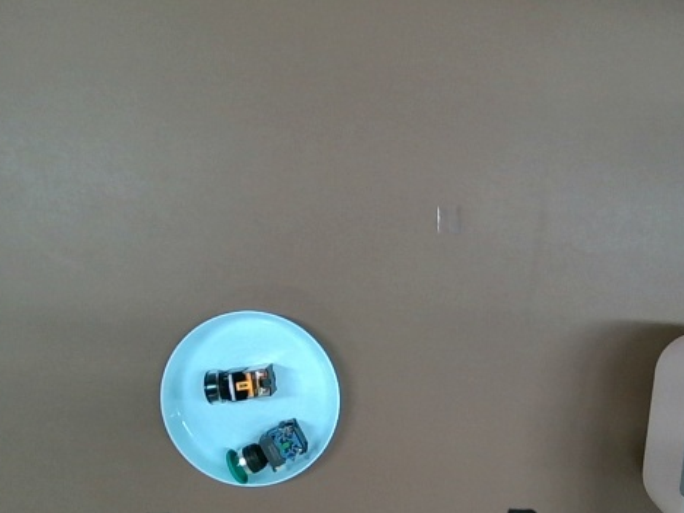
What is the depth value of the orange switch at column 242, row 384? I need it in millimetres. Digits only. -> 568
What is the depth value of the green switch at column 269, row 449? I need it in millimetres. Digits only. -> 587
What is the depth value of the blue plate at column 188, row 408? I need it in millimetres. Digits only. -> 603
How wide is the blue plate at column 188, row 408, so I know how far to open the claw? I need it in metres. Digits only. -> 0.189
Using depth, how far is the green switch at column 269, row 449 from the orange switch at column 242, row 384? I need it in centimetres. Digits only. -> 7.7
